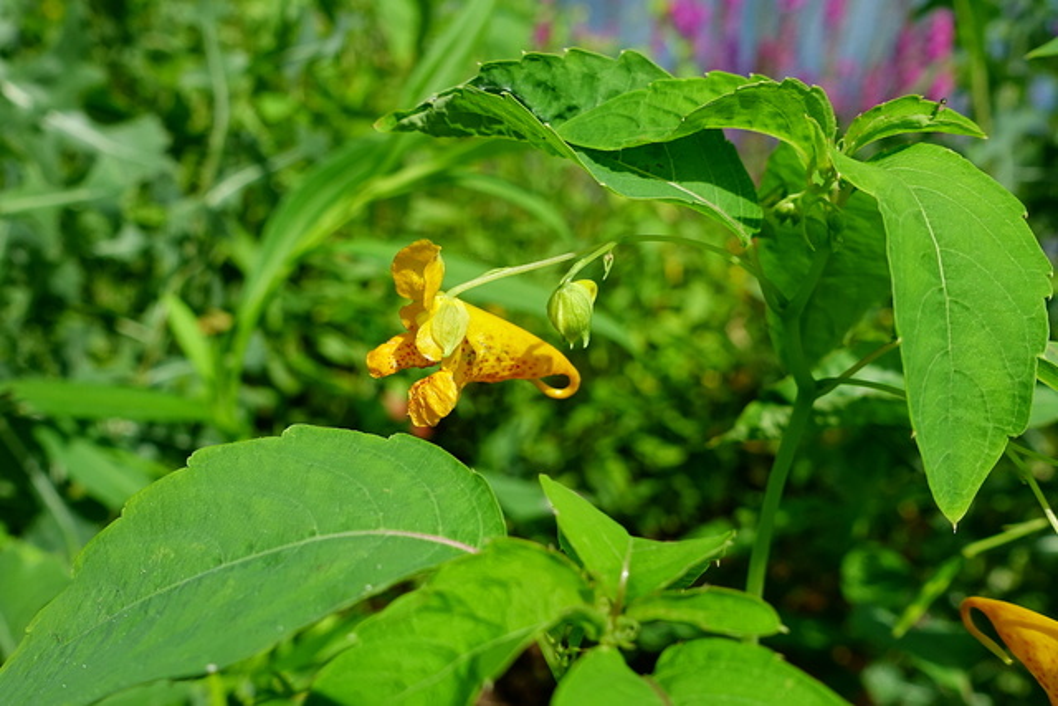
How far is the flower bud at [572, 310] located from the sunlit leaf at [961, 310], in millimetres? 53 millimetres
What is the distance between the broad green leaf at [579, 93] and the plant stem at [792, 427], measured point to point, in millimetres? 53 millimetres
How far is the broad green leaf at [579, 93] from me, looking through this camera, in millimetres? 201 millimetres
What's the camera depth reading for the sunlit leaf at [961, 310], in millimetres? 178 millimetres
